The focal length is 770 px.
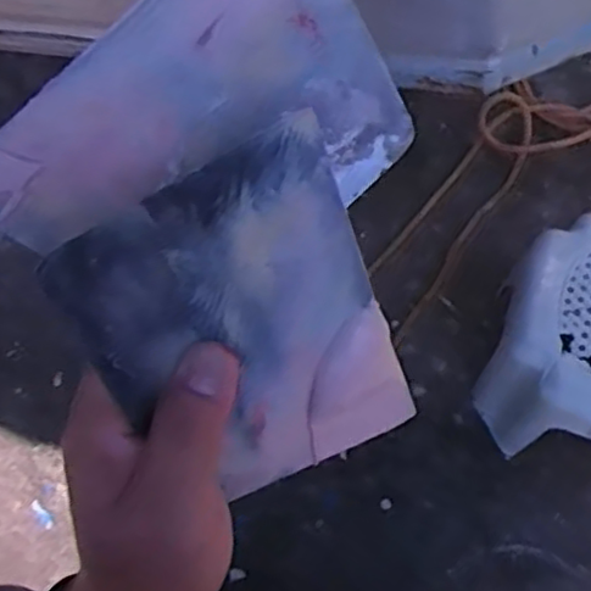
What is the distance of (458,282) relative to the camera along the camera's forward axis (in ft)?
3.525

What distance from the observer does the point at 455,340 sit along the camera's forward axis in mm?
1034

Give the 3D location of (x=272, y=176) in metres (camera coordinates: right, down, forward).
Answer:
(-0.007, -0.037, 0.244)

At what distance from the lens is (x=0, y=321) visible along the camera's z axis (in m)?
1.065

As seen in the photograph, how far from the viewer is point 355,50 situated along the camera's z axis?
10.61 inches

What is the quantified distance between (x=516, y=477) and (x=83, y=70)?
0.862 m

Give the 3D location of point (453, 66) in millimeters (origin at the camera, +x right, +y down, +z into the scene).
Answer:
(69, -100, 339)

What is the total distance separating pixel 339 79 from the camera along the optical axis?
27.0 cm

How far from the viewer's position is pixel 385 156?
0.284 meters

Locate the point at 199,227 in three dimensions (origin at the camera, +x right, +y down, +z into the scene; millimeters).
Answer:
(-30, -21, 244)

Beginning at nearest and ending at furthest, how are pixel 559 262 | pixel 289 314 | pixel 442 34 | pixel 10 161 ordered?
pixel 10 161 < pixel 289 314 < pixel 442 34 < pixel 559 262

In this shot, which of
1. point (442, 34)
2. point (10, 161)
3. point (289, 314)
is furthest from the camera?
point (442, 34)

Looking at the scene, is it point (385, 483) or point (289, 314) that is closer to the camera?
point (289, 314)

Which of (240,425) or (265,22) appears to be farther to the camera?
(240,425)

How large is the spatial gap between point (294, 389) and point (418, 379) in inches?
29.64

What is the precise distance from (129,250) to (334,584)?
0.770 metres

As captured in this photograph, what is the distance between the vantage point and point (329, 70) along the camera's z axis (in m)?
0.269

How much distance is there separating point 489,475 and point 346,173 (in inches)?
30.91

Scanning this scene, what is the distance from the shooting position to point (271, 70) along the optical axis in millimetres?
264

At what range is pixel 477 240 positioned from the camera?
1.113 metres

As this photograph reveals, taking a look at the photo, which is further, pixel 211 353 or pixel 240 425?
pixel 240 425

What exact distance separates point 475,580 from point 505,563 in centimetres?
4.2

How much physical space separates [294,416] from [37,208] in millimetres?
120
